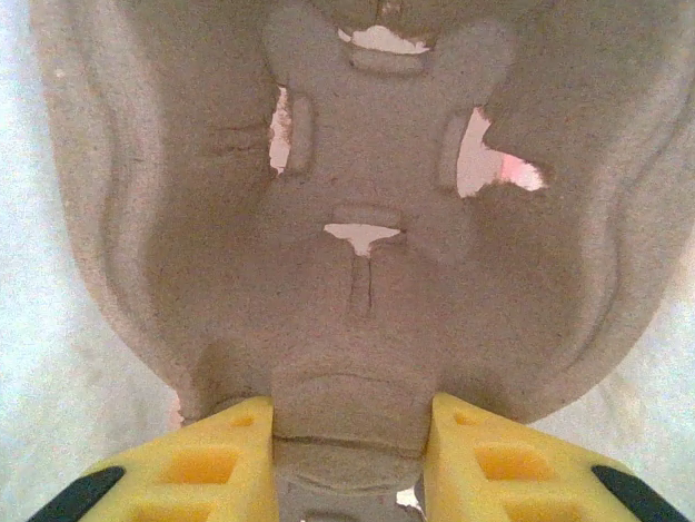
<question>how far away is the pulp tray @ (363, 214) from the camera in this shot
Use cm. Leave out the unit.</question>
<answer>11.8</answer>
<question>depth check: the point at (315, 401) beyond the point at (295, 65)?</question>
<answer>no</answer>
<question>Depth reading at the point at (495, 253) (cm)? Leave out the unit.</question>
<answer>10.7</answer>
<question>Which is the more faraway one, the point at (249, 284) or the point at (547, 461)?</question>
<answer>point at (249, 284)</answer>
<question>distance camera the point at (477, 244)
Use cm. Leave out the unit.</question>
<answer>11.3</answer>
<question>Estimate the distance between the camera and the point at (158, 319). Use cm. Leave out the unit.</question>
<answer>8.2</answer>
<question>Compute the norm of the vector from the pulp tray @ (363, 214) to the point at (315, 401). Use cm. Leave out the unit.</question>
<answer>5.4</answer>
